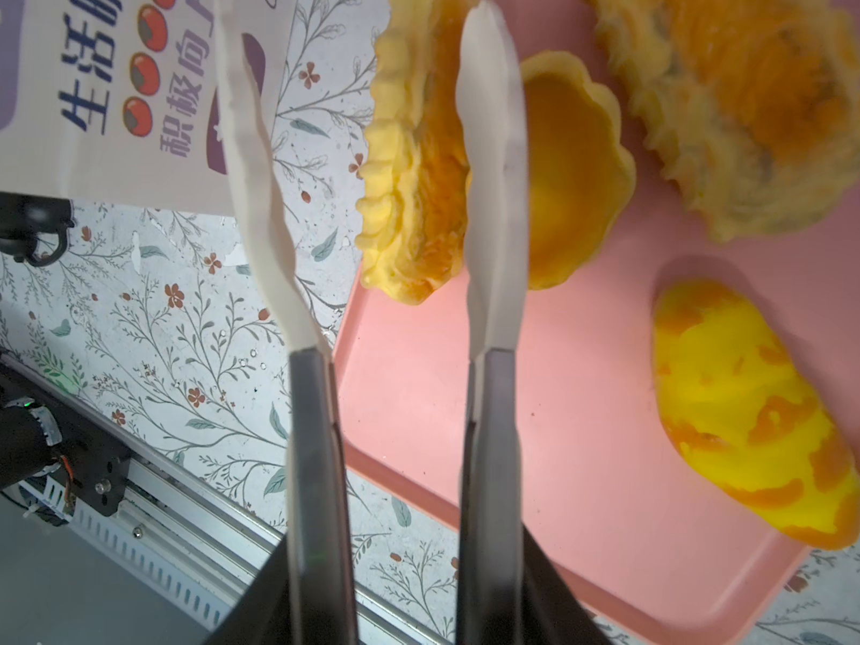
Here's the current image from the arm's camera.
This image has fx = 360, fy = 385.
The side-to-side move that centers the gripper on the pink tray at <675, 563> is 6.1 in right.
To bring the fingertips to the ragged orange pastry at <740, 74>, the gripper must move 5.0 in right, 4.0 in up and 3.7 in forward.
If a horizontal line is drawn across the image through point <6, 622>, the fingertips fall above it.
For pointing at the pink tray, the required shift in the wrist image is down.
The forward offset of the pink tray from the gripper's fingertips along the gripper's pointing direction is 2.4 in.
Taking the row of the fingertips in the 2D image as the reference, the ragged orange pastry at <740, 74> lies above it.
